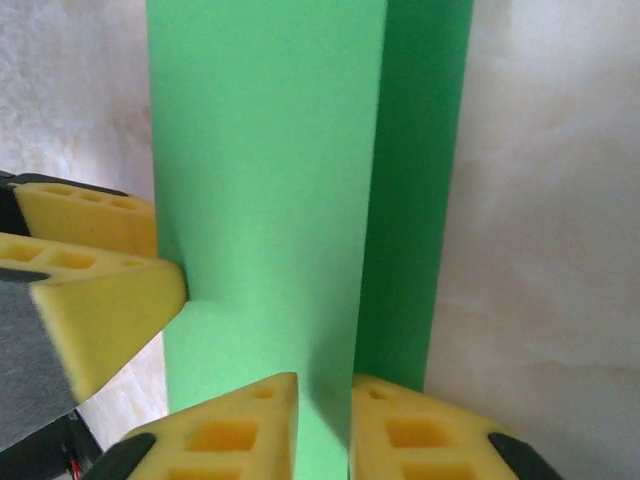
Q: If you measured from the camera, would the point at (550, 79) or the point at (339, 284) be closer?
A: the point at (550, 79)
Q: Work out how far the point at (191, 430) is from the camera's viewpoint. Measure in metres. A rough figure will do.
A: 0.07 metres
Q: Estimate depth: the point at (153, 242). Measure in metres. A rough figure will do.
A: 0.15 metres
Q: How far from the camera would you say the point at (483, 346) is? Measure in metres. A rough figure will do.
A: 0.08 metres
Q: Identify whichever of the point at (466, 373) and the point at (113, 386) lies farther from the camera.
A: the point at (113, 386)
